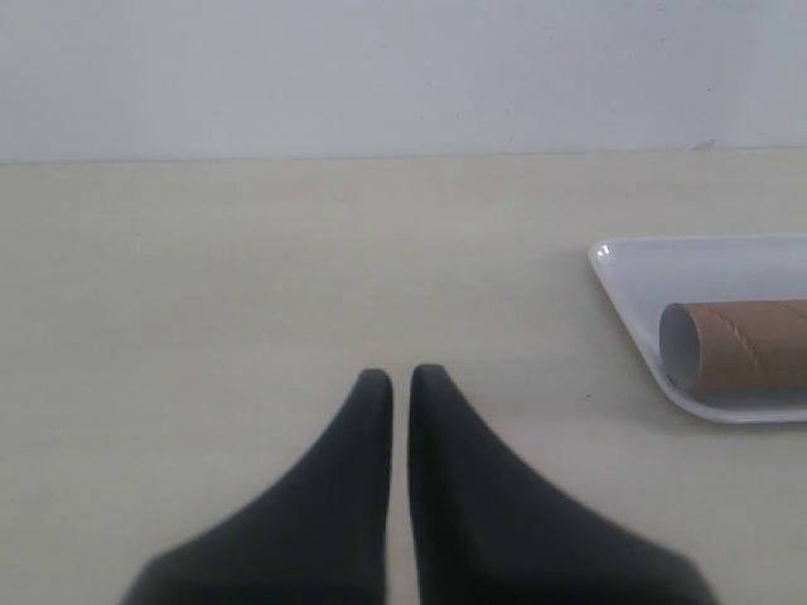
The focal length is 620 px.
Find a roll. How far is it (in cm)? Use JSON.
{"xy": [747, 343], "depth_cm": 34.0}
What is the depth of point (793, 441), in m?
0.343
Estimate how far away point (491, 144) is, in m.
0.675
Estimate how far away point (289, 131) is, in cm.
65.5
